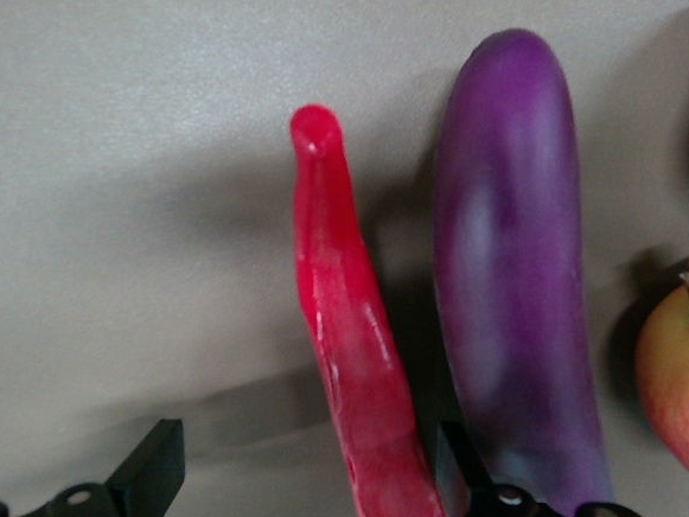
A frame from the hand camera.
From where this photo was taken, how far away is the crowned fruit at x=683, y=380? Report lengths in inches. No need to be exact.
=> The depth is 5 inches.
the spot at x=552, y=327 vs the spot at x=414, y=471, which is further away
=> I'd go with the spot at x=414, y=471.
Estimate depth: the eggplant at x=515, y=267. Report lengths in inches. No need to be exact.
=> The eggplant at x=515, y=267 sits about 5 inches away.
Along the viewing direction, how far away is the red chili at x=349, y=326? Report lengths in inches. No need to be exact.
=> 5 inches, roughly.
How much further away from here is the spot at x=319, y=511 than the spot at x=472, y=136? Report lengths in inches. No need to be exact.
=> Roughly 2 inches farther from the camera.
